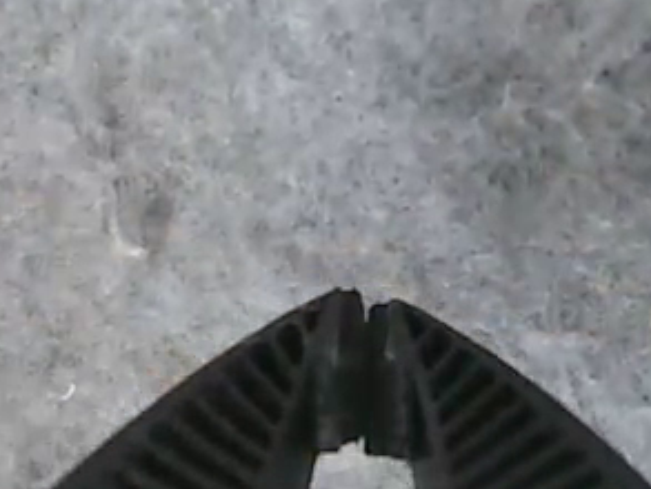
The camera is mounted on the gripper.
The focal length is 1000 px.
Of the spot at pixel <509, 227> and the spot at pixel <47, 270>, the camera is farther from the spot at pixel <47, 270>.
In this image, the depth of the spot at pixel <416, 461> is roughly 11.2 centimeters.
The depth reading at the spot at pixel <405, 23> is 14.4 centimeters.
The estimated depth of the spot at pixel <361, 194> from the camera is 15.1 centimeters.
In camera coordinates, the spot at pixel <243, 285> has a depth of 15.9 centimeters.
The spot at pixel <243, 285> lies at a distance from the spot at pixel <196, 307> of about 0.9 centimeters.
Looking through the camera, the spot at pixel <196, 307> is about 16.2 centimeters away.
